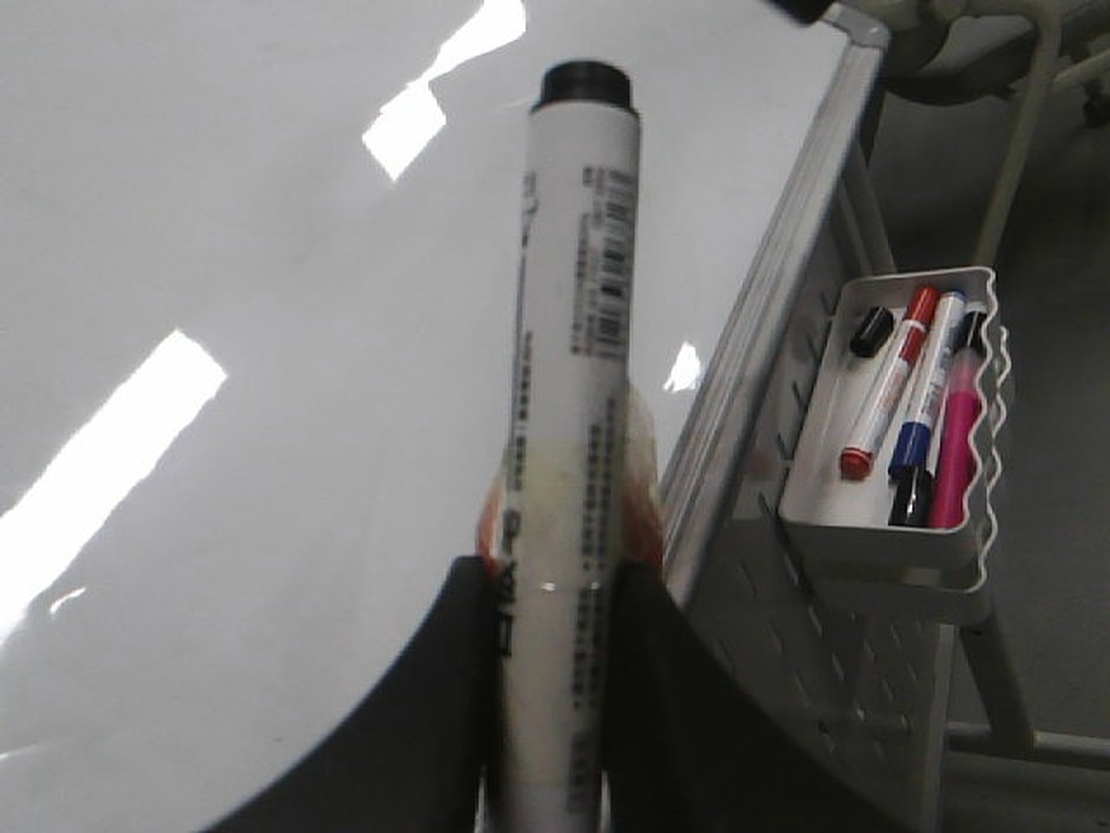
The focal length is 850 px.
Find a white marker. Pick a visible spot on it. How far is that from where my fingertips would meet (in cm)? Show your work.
Where the fingertips would meet: at (552, 625), depth ≈ 11.6 cm
White marker: at (557, 537), depth ≈ 9.7 cm
Ahead = object depth − fingertip depth = 9.7 − 11.6 = -1.9 cm
Right of the fingertips ≈ 0.1 cm
Down from the fingertips ≈ -1.5 cm
Straight-line distance = √(ahead² + right² + down²) = √((-1.9)² + 0.1² + (-1.5)²) = 2.4 cm
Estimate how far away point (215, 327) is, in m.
0.244
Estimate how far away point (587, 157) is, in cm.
9.9
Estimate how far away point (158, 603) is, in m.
0.199
